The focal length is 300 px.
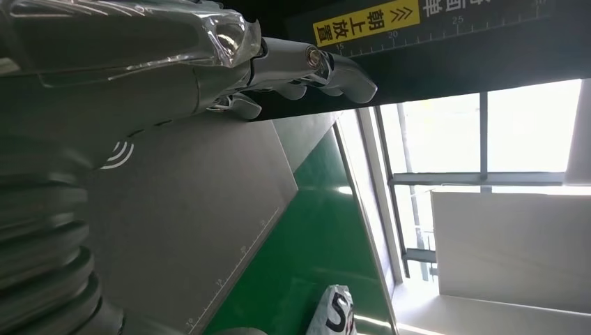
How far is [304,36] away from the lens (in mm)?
280

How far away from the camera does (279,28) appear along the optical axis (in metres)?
0.285
